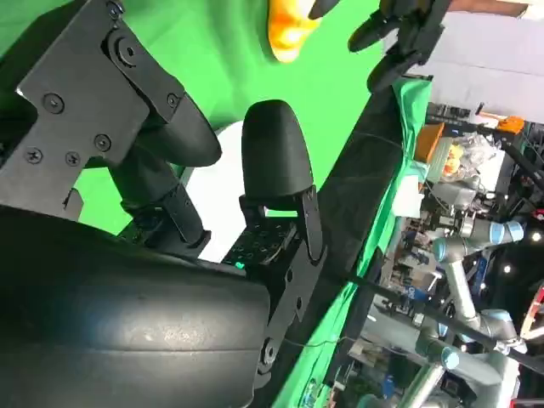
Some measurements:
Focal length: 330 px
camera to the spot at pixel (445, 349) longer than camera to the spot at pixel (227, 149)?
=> Yes.
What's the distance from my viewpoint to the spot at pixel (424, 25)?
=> Roughly 0.244 m.
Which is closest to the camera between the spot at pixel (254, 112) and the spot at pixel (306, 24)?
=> The spot at pixel (254, 112).
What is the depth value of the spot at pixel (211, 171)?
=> Roughly 0.299 m.
